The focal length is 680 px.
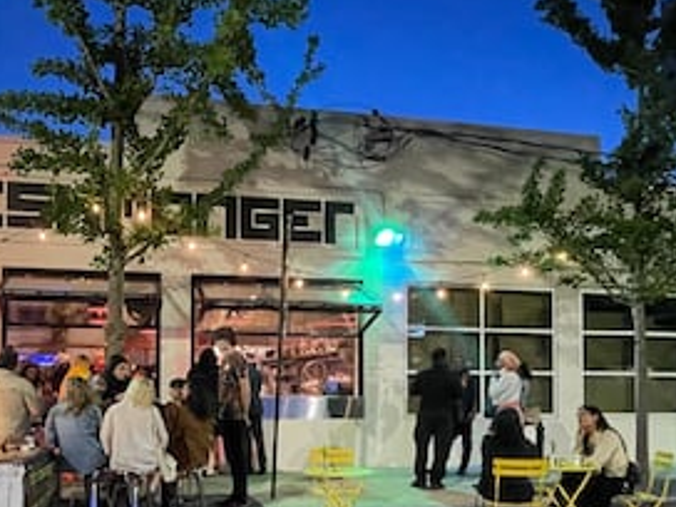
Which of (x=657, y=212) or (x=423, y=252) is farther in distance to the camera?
(x=423, y=252)

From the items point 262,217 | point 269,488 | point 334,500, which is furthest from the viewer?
point 262,217

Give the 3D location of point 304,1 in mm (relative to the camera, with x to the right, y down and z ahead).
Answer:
(-446, -2646, 7950)

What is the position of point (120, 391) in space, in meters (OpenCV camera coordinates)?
(-2.56, 1.62, 7.54)

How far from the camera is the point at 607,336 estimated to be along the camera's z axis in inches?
548

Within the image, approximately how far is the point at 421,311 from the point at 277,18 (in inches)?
247

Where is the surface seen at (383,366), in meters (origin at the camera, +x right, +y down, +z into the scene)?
(0.74, 2.01, 11.93)

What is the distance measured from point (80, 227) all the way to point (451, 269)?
7.14 metres

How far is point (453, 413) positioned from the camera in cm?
964

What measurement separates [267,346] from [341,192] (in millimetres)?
3006

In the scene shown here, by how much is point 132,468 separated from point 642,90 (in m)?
8.51

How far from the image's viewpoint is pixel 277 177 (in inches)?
474

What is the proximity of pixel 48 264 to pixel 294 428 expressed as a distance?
15.9 feet

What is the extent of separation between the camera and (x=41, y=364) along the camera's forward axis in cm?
984

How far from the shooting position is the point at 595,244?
401 inches

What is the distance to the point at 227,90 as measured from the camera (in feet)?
27.1

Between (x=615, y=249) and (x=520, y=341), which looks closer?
(x=615, y=249)

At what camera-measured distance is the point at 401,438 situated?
1182 cm

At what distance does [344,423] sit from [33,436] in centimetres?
620

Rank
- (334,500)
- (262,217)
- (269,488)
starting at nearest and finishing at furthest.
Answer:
(334,500) < (269,488) < (262,217)

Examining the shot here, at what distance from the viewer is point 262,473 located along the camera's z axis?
10.4 metres

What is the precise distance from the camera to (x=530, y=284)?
13433 millimetres

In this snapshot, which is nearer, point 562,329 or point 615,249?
point 615,249
